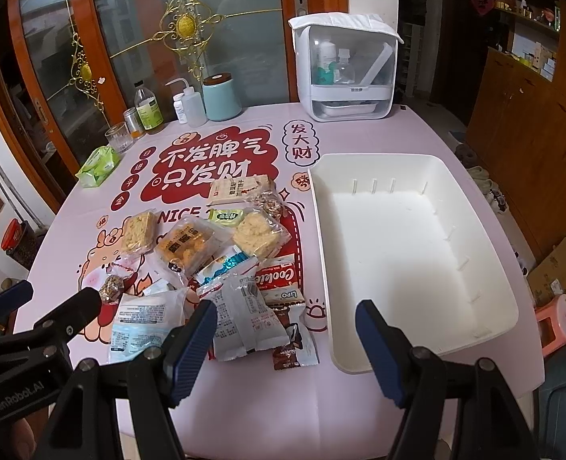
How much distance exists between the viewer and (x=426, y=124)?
0.611m

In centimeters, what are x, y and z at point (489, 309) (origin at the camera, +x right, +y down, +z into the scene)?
(28.1, 10.4, 23.1)

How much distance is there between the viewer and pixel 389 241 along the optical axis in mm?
364

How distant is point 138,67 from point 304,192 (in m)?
0.736

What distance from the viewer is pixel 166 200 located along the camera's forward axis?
473 millimetres

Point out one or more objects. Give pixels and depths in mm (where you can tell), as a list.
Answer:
- orange cake pack (185, 243): 345 mm
- white bin (322, 222)
- grey-white packet (244, 315): 255 mm
- pale blue packet (140, 319): 273 mm
- cookie pack (280, 279): 326 mm

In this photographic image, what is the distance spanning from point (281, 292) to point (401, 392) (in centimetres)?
25.9

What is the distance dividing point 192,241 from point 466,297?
0.425m

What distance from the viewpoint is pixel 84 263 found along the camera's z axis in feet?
1.277

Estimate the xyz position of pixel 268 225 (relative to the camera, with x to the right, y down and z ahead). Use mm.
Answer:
(-21, -6, 352)

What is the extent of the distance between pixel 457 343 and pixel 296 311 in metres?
0.233

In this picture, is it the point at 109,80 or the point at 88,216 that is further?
the point at 109,80

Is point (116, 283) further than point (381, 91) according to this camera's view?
No

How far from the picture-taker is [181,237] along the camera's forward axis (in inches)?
14.00

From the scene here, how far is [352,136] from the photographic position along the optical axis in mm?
564

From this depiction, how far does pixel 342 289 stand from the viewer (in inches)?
12.70

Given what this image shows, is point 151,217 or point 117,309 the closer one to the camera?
point 117,309

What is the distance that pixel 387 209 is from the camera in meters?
0.404
